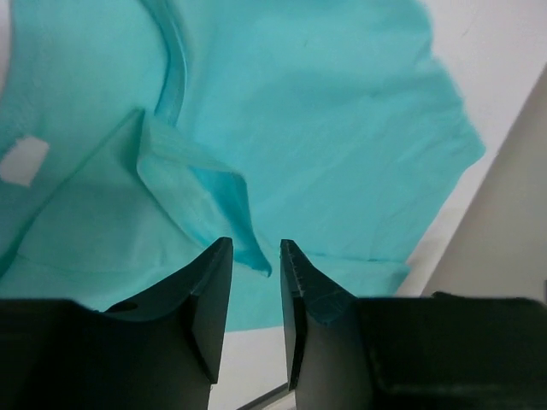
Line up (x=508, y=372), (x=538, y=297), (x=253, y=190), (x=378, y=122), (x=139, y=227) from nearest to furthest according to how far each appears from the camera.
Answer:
1. (x=508, y=372)
2. (x=139, y=227)
3. (x=253, y=190)
4. (x=378, y=122)
5. (x=538, y=297)

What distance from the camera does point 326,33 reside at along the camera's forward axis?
246 millimetres

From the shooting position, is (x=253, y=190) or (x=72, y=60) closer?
(x=72, y=60)

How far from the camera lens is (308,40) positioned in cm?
23.9

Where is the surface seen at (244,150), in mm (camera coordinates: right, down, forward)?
(-17, -43, 251)

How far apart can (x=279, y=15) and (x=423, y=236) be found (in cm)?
48.1

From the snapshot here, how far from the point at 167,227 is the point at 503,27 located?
46.7 centimetres

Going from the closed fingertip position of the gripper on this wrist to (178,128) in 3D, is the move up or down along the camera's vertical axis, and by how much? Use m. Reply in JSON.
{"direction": "up", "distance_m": 0.067}

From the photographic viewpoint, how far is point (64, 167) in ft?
0.592

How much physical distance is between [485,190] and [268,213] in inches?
23.45

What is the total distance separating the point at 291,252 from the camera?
12.2 centimetres

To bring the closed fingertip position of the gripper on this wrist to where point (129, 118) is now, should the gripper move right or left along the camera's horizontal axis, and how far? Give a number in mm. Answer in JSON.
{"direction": "left", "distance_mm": 73}

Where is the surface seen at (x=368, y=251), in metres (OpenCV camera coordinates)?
(0.142, 0.061, 0.469)

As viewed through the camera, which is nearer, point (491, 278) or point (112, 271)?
point (112, 271)

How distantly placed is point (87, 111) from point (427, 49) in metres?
0.320

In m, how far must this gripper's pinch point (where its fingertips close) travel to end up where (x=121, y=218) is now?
0.110

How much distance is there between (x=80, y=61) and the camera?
162mm

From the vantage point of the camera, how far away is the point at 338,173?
33.6 cm

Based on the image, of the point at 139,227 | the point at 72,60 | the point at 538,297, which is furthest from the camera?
the point at 538,297

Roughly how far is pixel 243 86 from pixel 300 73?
0.051 m

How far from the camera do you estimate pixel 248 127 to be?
24.3 cm

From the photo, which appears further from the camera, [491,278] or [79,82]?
[491,278]

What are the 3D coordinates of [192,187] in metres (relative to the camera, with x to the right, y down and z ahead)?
(-0.053, -0.015, 0.238)

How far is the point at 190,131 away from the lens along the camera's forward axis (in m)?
0.216

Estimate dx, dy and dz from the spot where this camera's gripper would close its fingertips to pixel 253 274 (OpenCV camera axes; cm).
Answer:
(-0.8, 4.8, 18.0)

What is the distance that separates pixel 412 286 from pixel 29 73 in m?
0.703

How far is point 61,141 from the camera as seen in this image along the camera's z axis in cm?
17.4
